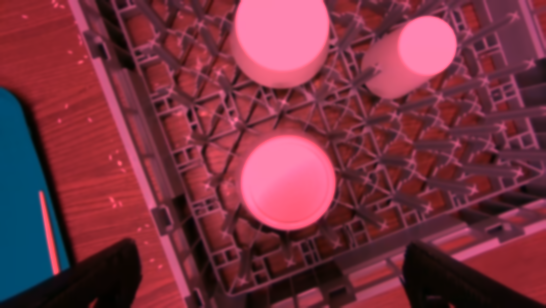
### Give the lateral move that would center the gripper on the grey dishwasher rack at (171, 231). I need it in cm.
left by 10.4

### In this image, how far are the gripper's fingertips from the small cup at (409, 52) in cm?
24.9

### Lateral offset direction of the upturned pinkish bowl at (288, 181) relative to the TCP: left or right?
right

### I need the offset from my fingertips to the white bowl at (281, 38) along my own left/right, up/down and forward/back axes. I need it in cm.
right by 1.0, up by 6.0 and forward by 23.2

